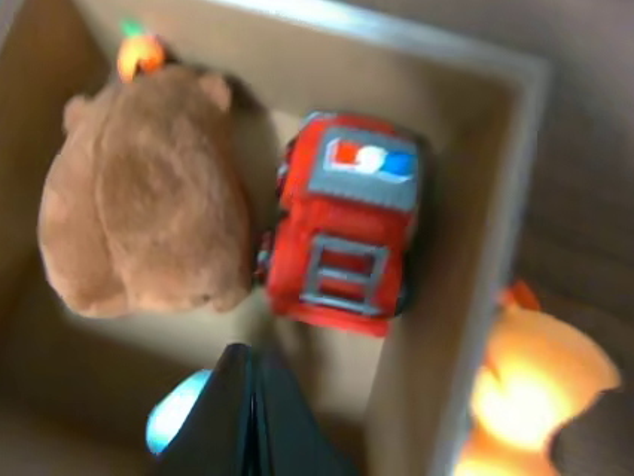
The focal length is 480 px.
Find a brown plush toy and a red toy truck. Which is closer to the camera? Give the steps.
Brown plush toy: at (143, 210), depth ~ 16.2 cm
Red toy truck: at (332, 252), depth ~ 18.5 cm
Compare the depths: 16.2 < 18.5
Answer: brown plush toy
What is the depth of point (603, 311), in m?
0.24
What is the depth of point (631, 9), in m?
0.27
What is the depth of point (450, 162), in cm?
21.1
